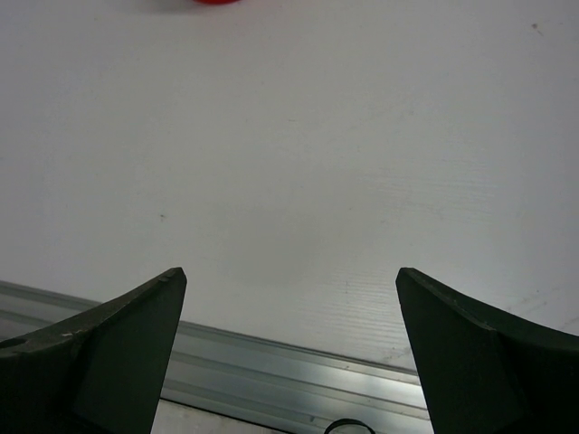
In camera coordinates, pixel (18, 193) has a depth of 50 centimetres.
The range from the camera to pixel (49, 415) is 7 centimetres.
Seen from the camera, pixel (376, 415) lies at a depth of 33 centimetres.
From the look of it, pixel (194, 232) is 43 centimetres from the camera.
From the viewpoint of this photo, pixel (219, 70) is 52 centimetres away.
